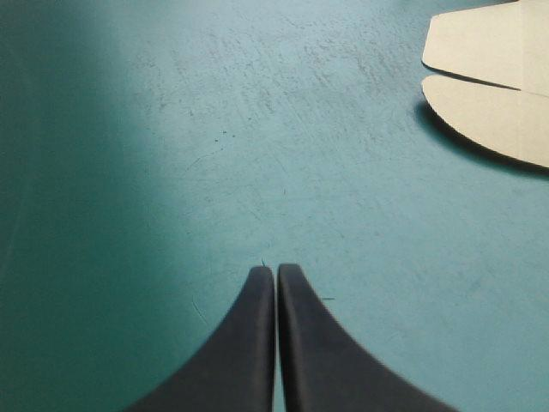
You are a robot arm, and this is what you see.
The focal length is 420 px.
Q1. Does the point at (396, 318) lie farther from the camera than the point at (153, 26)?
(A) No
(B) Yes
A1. A

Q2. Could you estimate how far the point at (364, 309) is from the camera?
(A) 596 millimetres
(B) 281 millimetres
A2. B

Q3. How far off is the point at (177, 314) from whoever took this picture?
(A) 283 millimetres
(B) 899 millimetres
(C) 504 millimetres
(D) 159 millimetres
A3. A

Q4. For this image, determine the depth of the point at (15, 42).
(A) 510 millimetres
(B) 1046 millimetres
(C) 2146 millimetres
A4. A

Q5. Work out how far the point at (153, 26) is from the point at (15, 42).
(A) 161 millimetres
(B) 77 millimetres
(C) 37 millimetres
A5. A

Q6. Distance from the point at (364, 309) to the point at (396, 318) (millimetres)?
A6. 20 millimetres

